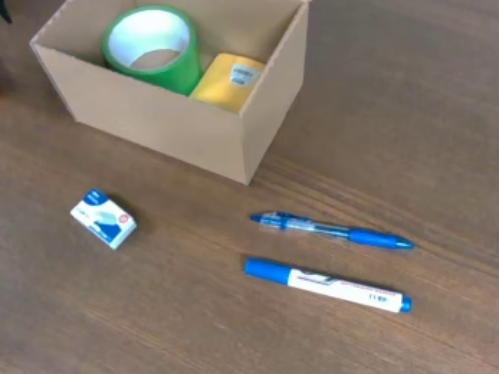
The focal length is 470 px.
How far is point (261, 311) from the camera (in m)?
0.389
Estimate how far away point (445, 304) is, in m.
0.389
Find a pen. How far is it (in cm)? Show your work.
Location: (381, 298)
Edge pixels: (244, 264), (410, 306)
Span in the image = √((410 - 244)² + (306 - 264)²) = 171 px
True span ≈ 14.0 cm
Depth = focal length × true span / span in the image = 470 × 14.0 / 171 = 38.5 cm
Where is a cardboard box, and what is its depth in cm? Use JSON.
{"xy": [248, 13], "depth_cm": 42.9}
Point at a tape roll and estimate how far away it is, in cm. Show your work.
Location: (154, 29)
Edge pixels: (108, 27), (199, 58)
Span in the image = √((199 - 108)² + (58 - 27)²) = 96 px
True span ≈ 9.3 cm
Depth = focal length × true span / span in the image = 470 × 9.3 / 96 = 45.5 cm
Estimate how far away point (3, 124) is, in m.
0.470
